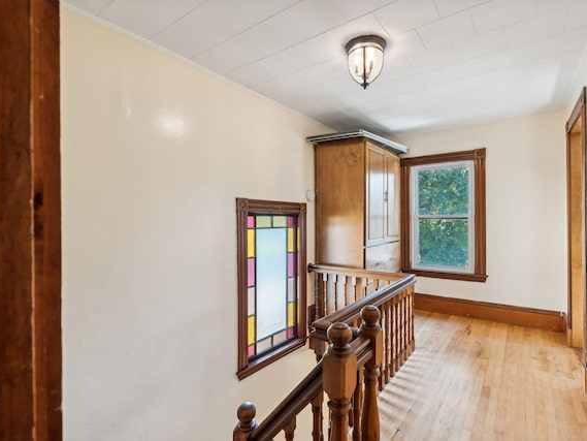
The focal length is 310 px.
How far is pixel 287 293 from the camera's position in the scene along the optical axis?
132 inches

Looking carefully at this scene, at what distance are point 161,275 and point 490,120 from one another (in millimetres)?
3964

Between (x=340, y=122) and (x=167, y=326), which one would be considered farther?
(x=340, y=122)

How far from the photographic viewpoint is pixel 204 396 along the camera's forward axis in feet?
8.10

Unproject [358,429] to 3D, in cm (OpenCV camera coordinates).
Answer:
(26, 82, 120)

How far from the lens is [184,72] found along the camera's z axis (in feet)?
7.71

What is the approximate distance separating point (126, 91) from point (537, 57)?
2.93m

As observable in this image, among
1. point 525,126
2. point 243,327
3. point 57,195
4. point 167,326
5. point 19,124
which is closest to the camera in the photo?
point 19,124

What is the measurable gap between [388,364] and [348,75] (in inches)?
92.7

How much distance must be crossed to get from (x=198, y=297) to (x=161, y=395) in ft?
2.27

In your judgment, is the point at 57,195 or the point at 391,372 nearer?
the point at 57,195

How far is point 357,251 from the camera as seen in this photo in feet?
11.1

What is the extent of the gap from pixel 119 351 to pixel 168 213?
0.94m

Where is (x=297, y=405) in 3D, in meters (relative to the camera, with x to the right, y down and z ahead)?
(0.02, 0.69, 1.14)

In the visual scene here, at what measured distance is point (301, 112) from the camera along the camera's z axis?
3431 mm

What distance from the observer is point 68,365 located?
1784mm

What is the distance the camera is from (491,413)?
1.94m

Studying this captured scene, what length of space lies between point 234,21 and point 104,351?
7.08 feet

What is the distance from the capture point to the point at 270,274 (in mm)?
3161

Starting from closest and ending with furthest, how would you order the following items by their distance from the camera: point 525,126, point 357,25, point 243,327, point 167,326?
1. point 357,25
2. point 167,326
3. point 243,327
4. point 525,126

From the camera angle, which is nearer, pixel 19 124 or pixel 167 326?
pixel 19 124

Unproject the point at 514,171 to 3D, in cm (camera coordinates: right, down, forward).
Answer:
(263, -58, 353)

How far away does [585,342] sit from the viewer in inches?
81.9
